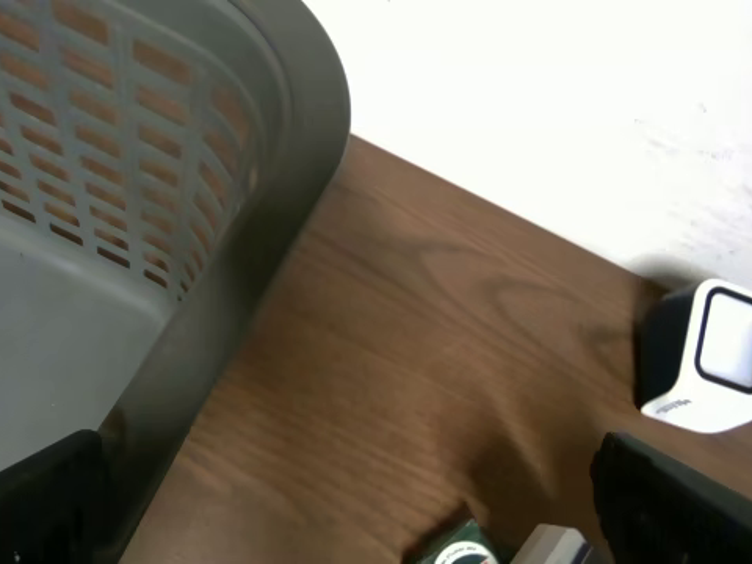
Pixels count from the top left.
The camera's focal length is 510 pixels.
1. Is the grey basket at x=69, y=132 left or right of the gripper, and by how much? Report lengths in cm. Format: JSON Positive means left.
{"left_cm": 13.8}
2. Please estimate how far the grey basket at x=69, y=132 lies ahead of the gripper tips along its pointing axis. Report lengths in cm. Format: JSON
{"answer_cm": 19.0}
